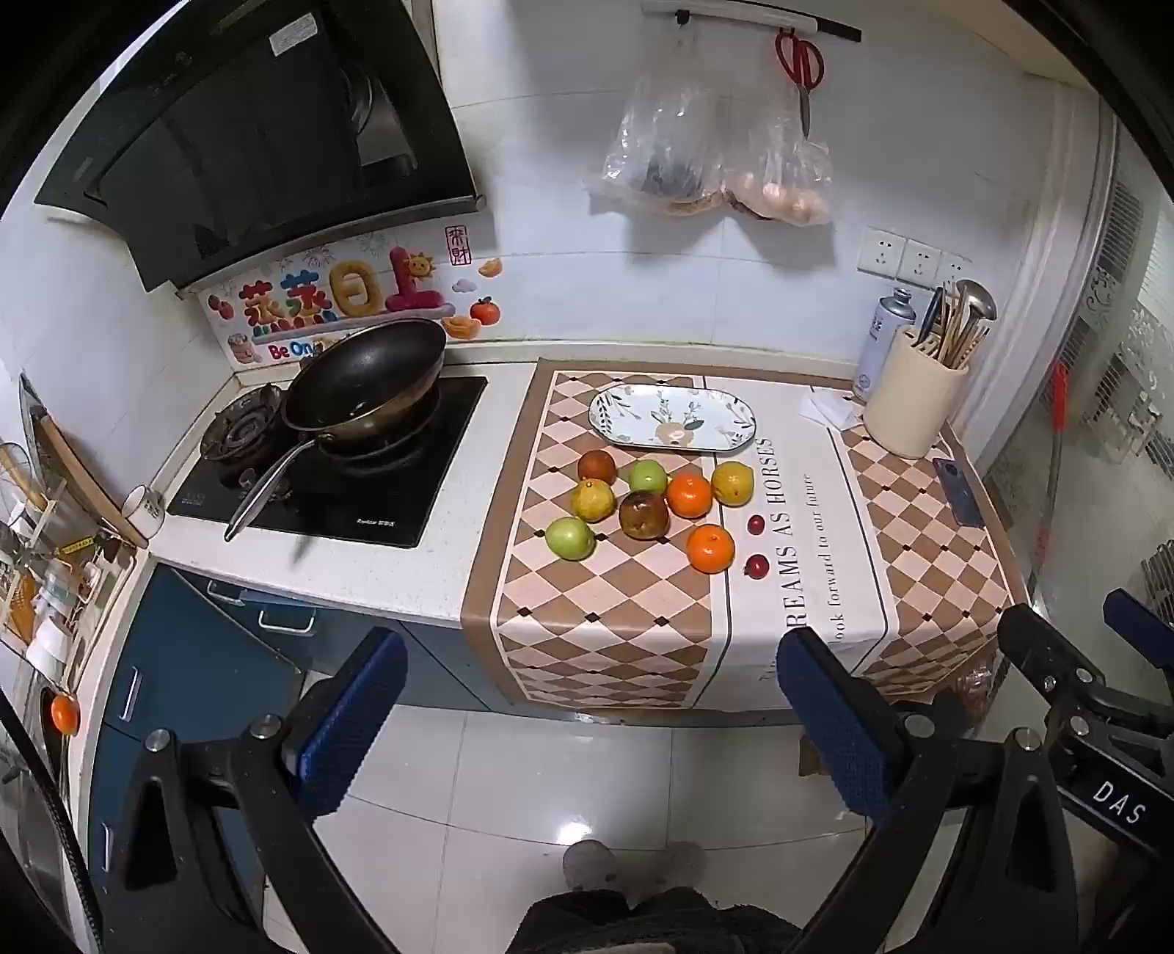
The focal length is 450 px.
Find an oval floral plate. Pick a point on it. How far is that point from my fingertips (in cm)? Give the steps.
Where the fingertips would meet: pixel (589, 615), depth ~ 13.1 cm
Oval floral plate: pixel (637, 415), depth ~ 76.3 cm
Ahead = object depth - fingertip depth = 76.3 - 13.1 = 63.2 cm
Right of the fingertips ~ 8.2 cm
Down from the fingertips ~ -17.7 cm
Total distance = sqrt(ahead**2 + right**2 + down**2) = sqrt(63.2**2 + 8.2**2 + (-17.7)**2) = 66.1 cm
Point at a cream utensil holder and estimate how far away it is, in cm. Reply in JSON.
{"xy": [910, 402], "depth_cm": 61.4}
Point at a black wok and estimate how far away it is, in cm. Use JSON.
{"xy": [352, 395], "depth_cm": 75.6}
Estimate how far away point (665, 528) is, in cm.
59.1
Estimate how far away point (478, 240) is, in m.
0.710
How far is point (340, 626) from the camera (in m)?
0.650
